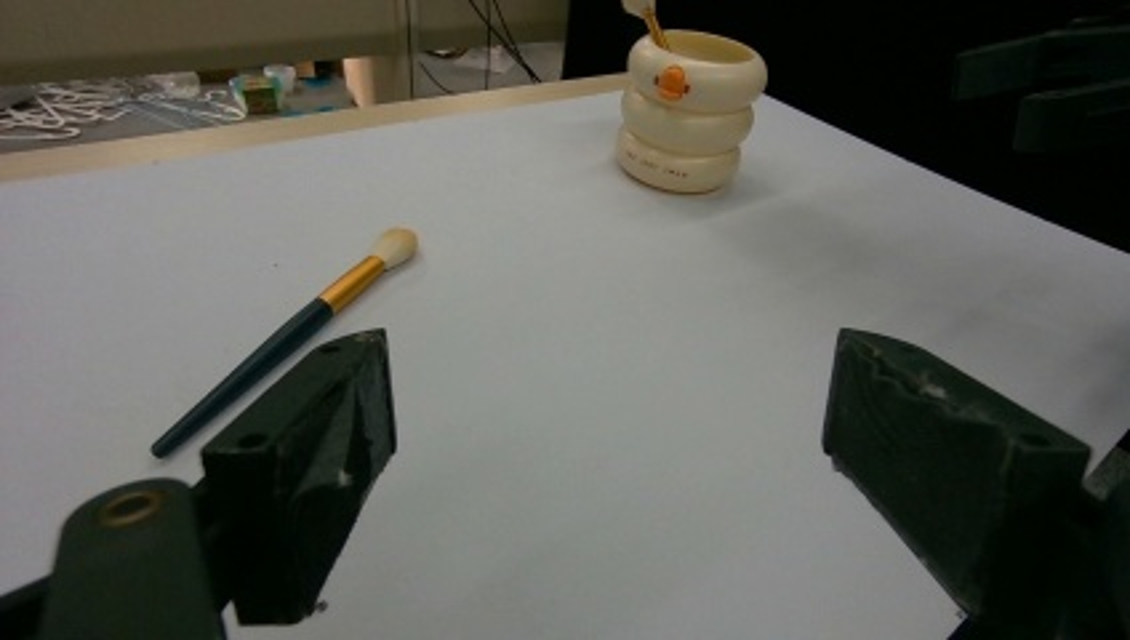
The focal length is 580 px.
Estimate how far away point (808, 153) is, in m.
0.552
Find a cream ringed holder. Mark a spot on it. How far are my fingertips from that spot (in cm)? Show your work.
Where the fingertips would meet: at (614, 358), depth ~ 11.4 cm
Cream ringed holder: at (691, 121), depth ~ 41.5 cm
Forward = object depth - fingertip depth = 41.5 - 11.4 = 30.1 cm
Right of the fingertips ~ 8.1 cm
Down from the fingertips ~ -15.0 cm
Total distance = sqrt(forward**2 + right**2 + down**2) = sqrt(30.1**2 + 8.1**2 + (-15.0)**2) = 34.6 cm
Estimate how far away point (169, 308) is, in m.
0.300
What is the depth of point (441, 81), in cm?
225.0
